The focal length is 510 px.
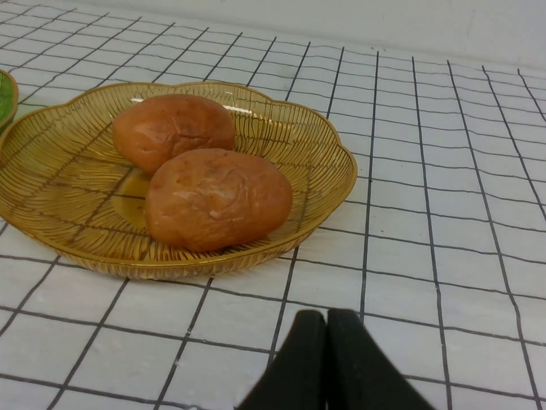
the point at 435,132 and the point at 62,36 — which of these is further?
the point at 62,36

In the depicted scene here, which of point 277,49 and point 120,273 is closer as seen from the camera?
point 120,273

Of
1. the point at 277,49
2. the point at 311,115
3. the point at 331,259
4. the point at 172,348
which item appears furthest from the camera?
the point at 277,49

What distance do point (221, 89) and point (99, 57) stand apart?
0.234 meters

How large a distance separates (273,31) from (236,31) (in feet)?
0.177

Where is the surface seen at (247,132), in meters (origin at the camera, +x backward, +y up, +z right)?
(-0.481, 0.067, -0.023)

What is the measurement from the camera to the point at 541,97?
0.622 meters

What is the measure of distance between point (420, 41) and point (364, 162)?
34.5cm

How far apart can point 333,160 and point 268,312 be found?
0.507 feet

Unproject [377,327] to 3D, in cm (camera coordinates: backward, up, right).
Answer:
(-30.8, -7.4, 6.4)

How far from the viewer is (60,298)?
0.317 m

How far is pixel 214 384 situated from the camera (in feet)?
0.895

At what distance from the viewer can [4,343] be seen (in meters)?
0.289

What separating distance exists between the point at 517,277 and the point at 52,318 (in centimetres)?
29.9

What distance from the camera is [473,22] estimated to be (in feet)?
2.280

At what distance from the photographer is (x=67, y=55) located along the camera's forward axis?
2.086ft

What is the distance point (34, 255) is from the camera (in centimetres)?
34.5

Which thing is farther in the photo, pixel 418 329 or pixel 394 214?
pixel 394 214

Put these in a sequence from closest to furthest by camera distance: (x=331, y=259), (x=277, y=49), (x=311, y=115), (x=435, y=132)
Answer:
(x=331, y=259) → (x=311, y=115) → (x=435, y=132) → (x=277, y=49)

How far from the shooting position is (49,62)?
612 mm

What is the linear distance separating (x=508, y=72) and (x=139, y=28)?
0.510 metres

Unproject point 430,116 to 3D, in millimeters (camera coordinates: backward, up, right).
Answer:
(-559, 97, 173)

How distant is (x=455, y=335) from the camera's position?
1.001ft
